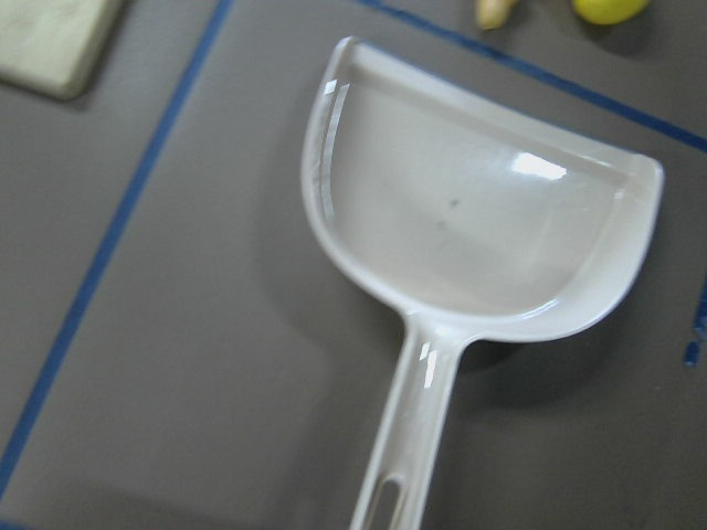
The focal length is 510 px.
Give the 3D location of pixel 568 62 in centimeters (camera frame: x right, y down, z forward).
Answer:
(15.6, -15.0, 37.3)

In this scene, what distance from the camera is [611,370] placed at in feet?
1.144

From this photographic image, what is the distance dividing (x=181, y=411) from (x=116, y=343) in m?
0.059

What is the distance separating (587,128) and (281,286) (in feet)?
0.802

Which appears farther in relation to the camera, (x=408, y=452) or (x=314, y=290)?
(x=314, y=290)

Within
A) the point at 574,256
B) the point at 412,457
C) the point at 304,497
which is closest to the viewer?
the point at 412,457

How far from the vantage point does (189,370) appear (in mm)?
324

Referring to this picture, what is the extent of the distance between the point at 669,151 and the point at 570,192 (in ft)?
0.280

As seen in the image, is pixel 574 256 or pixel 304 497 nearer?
pixel 304 497

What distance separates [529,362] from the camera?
0.344 metres

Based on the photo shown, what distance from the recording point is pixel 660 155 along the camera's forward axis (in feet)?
1.216

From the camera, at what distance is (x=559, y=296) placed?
34.8cm

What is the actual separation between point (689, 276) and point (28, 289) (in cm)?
44.3

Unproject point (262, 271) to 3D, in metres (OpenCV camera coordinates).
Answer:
(-0.060, 0.002, 0.335)

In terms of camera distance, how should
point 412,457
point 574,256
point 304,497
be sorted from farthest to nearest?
point 574,256, point 304,497, point 412,457

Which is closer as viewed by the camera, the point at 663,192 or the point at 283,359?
the point at 283,359

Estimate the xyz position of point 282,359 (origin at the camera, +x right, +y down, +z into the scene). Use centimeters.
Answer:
(-4.6, 5.9, 33.0)

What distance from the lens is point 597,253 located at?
1.160 feet

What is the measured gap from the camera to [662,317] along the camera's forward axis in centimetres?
35.6

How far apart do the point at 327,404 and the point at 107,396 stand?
136 millimetres

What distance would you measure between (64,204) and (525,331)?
0.990 feet

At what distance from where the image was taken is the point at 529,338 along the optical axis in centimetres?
30.8

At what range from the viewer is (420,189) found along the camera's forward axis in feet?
1.148
